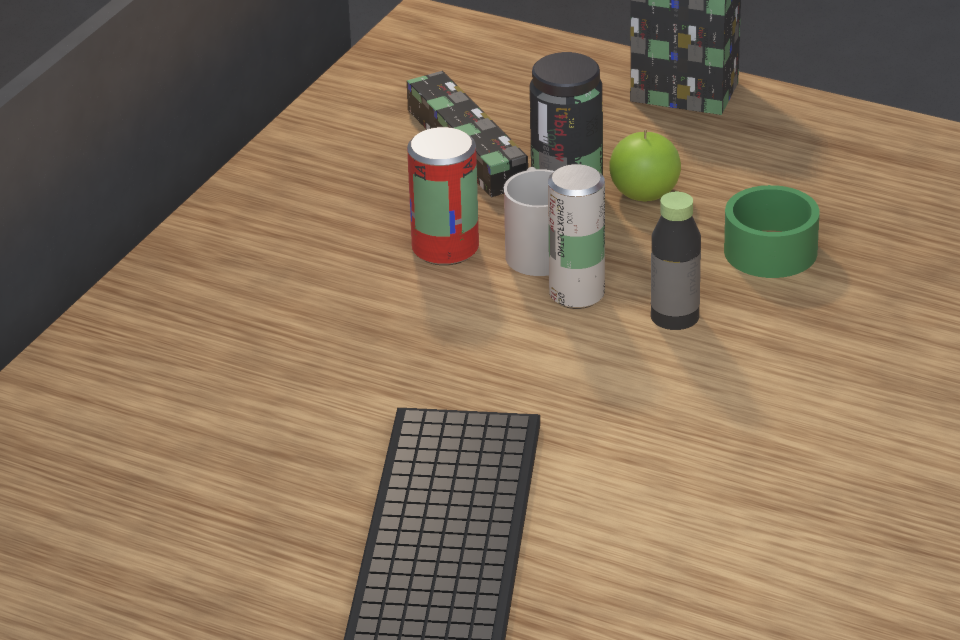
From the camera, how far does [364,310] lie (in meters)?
2.766

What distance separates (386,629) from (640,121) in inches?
33.50

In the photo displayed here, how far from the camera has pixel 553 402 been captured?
2638mm

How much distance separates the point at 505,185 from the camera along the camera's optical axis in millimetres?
2793

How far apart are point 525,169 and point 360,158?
182mm

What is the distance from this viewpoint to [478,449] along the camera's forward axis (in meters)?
2.556

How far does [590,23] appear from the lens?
4547 mm

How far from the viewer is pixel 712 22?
9.783 ft

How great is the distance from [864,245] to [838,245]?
0.025 m

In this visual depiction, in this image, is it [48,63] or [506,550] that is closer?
[506,550]

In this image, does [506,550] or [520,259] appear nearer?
[506,550]

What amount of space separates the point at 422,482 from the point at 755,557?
0.297m

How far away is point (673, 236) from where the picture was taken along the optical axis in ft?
8.765

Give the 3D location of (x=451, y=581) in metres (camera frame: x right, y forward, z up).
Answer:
(-0.024, 2.411, -0.217)

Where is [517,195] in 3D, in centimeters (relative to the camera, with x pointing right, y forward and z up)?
(3.6, 282.0, 12.1)

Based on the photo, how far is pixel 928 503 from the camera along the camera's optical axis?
250.6cm

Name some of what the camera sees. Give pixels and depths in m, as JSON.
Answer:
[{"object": "keyboard", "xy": [446, 527], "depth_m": 2.469}, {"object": "bottle", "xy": [675, 264], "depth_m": 2.683}]

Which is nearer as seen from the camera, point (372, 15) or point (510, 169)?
point (510, 169)
